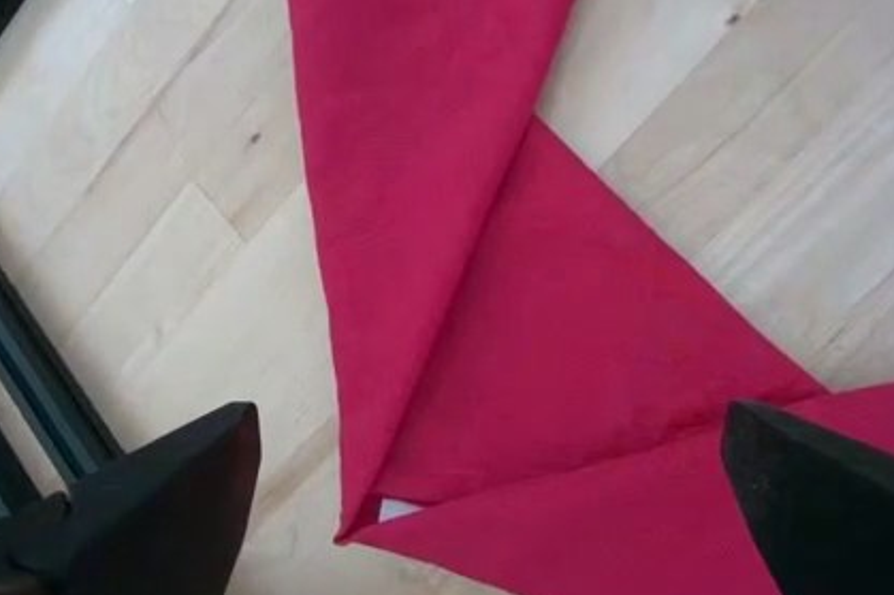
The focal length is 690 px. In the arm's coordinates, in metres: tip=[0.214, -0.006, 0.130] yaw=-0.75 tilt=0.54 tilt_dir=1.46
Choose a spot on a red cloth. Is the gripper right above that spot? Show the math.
Red cloth: at (545, 352)
Where the gripper would land: (600, 400)
Error right in the image ≈ -0.020 m
Error up in the image ≈ 0.017 m
Image right, in the arm's axes = (cos(yaw), sin(yaw)) = (cos(-0.75), sin(-0.75)) = (0.732, -0.682)
Image up, in the arm's axes = (-sin(yaw), cos(yaw)) = (0.682, 0.732)
Move = error right × image right + error up × image up = -0.020 × (0.732, -0.682) + 0.017 × (0.682, 0.732) = (-0.003, 0.026) m
Target = tip + move = (0.214, -0.006) + (-0.003, 0.026) = (0.211, 0.020) m
Distance to move = √((-0.003)² + 0.026²) = 0.026 m
Lined up (within 0.02 m)? 0.026 ≥ 0.02, so no
